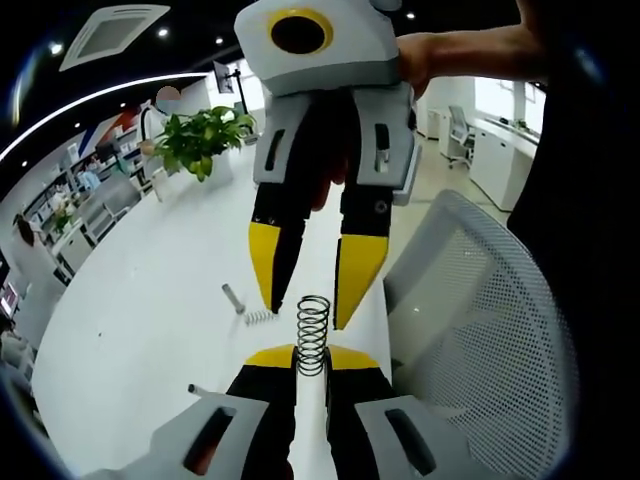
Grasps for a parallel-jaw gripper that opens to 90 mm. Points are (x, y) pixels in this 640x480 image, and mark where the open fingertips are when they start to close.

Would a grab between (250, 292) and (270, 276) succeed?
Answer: No

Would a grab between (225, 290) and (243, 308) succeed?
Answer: Yes

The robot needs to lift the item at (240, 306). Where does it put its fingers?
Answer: [[220, 295], [248, 303]]

